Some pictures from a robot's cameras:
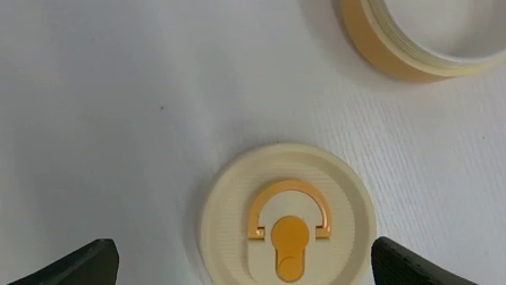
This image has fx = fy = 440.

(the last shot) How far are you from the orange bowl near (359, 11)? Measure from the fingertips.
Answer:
~18.3 cm
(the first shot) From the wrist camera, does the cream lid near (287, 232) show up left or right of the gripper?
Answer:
right
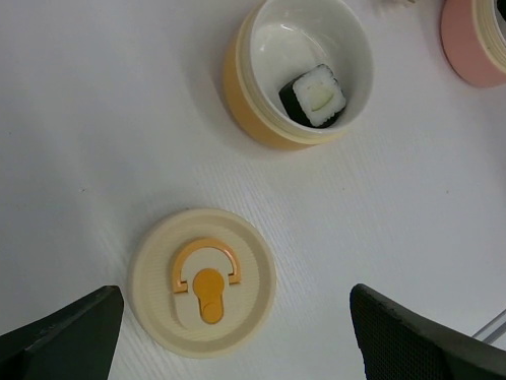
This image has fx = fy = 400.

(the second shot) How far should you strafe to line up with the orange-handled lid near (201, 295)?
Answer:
left by 2.3 cm
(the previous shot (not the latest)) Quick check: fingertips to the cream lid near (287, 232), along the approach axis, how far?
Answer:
~8.0 cm
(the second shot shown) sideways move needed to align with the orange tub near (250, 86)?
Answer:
right by 1.2 cm
